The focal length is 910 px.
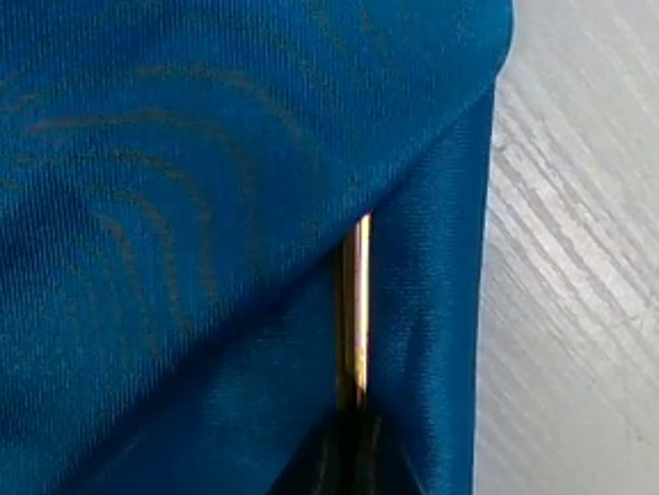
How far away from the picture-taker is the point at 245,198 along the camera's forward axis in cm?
13.7

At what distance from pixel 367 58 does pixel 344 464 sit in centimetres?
5.7

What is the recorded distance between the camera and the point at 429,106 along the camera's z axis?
13.4 cm

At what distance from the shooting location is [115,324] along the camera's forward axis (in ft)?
0.46

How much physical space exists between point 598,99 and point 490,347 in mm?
45

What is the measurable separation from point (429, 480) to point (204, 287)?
51 mm

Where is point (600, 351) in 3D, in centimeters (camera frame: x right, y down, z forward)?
(4.8, 1.9, 15.7)

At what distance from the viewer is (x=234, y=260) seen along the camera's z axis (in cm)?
13.9

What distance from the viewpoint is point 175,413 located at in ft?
0.48

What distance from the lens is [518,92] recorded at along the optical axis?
5.62 inches

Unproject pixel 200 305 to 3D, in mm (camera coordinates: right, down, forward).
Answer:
(-20, 9, 141)

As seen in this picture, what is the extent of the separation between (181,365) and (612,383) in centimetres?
7.6

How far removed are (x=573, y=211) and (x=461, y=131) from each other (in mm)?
26

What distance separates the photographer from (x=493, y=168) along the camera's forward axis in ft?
0.48

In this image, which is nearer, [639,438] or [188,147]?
[188,147]

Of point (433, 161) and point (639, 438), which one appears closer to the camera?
point (433, 161)

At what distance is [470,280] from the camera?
0.15 m

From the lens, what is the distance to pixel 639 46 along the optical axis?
0.467 feet

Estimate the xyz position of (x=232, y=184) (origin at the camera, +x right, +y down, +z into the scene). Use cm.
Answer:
(-1.4, -0.9, 13.7)
